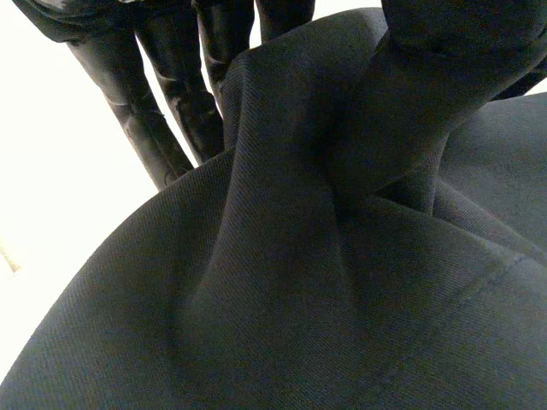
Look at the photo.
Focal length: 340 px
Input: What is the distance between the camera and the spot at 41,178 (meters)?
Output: Approximately 0.653 m.
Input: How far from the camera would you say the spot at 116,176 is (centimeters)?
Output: Approximately 68.3 cm.
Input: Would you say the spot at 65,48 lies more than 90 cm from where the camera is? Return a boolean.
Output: False
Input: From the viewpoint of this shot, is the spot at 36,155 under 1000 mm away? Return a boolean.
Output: True
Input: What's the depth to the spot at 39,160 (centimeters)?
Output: Approximately 64.3 cm.
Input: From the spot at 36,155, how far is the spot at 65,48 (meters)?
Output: Approximately 0.209 m.
